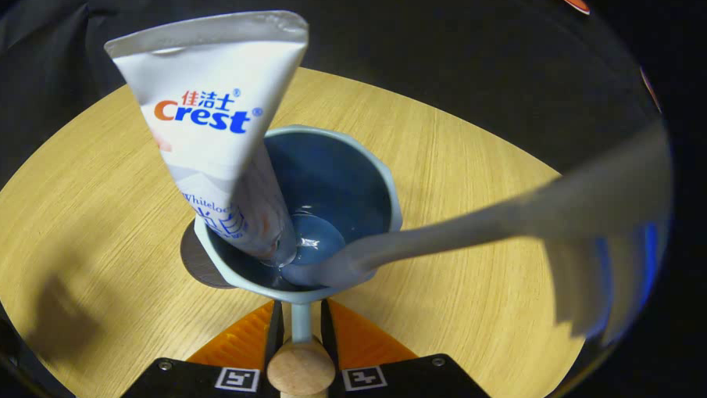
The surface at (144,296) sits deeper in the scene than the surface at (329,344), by 7.0 cm.
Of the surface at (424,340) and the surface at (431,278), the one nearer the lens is the surface at (424,340).
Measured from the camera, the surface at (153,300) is 16.8 cm away.
